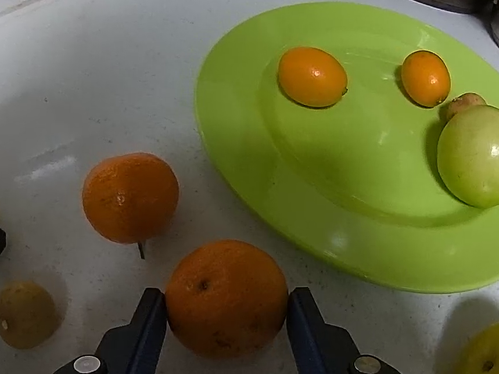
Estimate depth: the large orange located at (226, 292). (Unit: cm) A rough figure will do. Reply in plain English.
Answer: The large orange located at (226, 292) lies at roughly 10 cm from the camera.
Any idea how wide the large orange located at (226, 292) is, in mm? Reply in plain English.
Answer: The physical width of the large orange located at (226, 292) comes out to 38 mm.
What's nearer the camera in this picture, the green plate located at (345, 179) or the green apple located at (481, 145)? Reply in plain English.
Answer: Of the green plate located at (345, 179) and the green apple located at (481, 145), nearest the camera position is the green apple.
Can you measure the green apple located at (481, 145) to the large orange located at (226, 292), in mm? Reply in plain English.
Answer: The distance from the green apple located at (481, 145) to the large orange located at (226, 292) is 127 mm.
